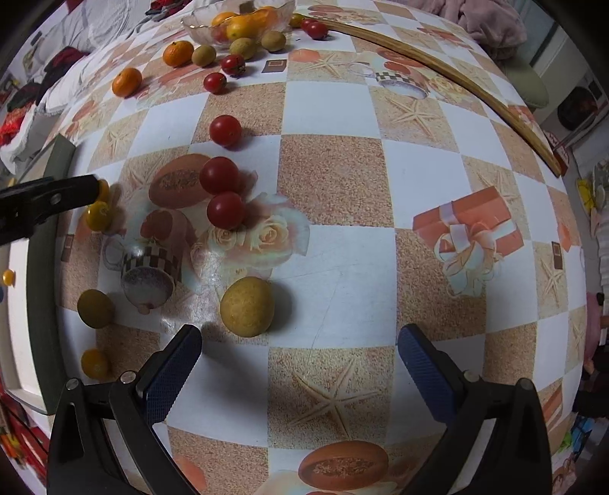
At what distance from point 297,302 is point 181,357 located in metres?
0.062

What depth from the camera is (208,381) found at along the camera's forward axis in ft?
0.361

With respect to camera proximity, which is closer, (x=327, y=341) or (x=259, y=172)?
(x=327, y=341)

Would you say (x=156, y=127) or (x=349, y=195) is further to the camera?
(x=156, y=127)

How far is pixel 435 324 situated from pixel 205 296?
0.420 ft

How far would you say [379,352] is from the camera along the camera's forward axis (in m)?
0.110

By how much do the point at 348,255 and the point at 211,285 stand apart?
7.5 centimetres

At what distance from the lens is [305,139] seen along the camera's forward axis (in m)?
0.137

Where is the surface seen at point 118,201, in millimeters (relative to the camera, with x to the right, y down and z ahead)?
(-137, -44, 135)

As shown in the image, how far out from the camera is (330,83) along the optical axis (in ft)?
0.487

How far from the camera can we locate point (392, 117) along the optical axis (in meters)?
0.139

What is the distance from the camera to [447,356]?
0.075 meters

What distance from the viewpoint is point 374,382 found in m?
0.107

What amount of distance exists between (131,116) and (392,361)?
11.73 inches

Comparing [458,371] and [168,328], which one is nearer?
[458,371]

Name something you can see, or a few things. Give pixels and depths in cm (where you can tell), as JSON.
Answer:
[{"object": "wooden stick", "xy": [438, 65]}, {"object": "tan round fruit", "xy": [247, 306], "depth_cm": 9.5}]

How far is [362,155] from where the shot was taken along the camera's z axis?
133 mm

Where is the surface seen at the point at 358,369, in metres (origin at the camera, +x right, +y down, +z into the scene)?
(0.031, 0.056, 0.109)
